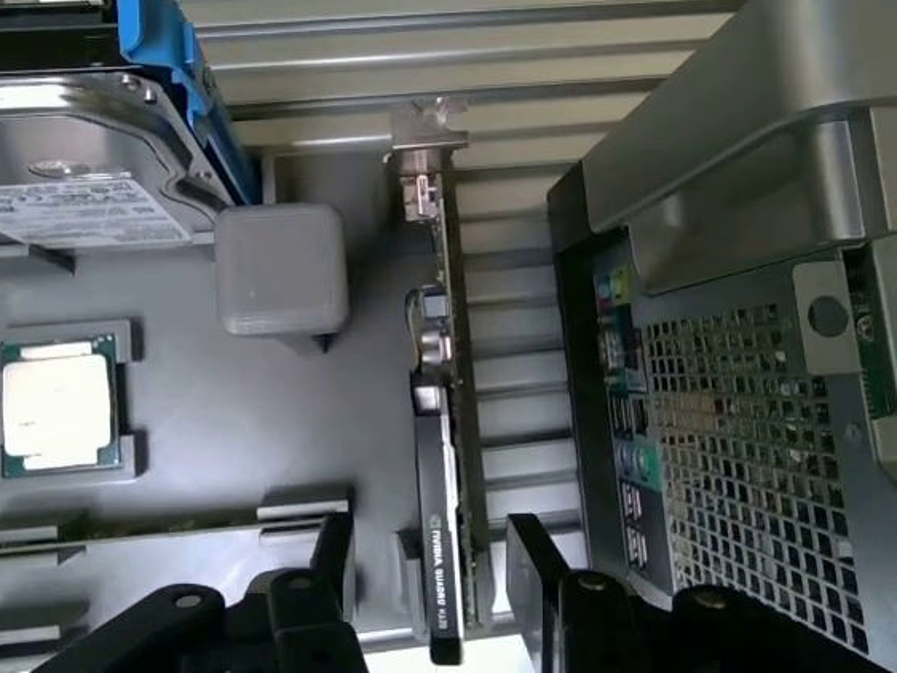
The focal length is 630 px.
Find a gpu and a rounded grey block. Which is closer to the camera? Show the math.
Gpu: at (438, 452), depth ≈ 19.4 cm
Rounded grey block: at (283, 270), depth ≈ 13.6 cm
Comparison: 13.6 < 19.4
Answer: rounded grey block
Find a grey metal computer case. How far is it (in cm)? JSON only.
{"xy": [738, 386], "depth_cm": 17.7}
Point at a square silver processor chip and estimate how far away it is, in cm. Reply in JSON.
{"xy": [61, 404], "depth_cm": 25.1}
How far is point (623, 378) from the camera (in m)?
0.250
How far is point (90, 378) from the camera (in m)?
0.253
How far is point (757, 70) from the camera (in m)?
0.137
